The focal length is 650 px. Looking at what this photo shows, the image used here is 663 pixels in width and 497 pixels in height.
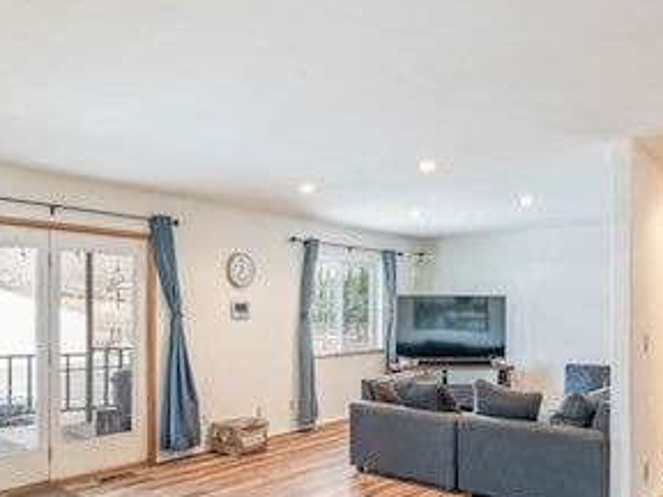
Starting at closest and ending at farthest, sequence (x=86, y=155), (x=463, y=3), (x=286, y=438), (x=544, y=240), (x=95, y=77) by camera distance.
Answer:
(x=463, y=3)
(x=95, y=77)
(x=86, y=155)
(x=286, y=438)
(x=544, y=240)

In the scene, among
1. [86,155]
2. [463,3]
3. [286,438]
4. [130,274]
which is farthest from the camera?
[286,438]

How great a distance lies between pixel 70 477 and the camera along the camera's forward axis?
4811 millimetres

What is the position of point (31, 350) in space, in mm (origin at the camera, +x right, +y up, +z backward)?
(-2229, -769, -4690)

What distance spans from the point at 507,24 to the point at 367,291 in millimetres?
6034

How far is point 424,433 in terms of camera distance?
4.78m

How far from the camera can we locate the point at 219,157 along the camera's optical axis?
4.43 m

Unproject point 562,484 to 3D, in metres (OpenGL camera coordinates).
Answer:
(1.46, -1.51, -4.08)

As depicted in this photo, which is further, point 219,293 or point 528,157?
point 219,293

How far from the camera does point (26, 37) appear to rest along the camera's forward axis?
2569 millimetres

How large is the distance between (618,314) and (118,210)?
3.78 meters

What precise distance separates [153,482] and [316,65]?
137 inches

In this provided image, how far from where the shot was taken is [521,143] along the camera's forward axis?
4.21 metres

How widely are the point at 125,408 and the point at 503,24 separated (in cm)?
425

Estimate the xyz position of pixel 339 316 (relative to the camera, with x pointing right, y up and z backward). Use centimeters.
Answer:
(8, -86, -791)

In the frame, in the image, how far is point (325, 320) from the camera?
7.72m

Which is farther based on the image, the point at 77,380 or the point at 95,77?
the point at 77,380

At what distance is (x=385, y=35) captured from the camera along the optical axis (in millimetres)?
2595

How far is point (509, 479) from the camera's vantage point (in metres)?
4.32

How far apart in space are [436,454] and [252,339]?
8.05 ft

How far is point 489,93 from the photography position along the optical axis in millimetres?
3253

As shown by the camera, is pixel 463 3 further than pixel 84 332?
No

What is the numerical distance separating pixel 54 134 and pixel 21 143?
340mm
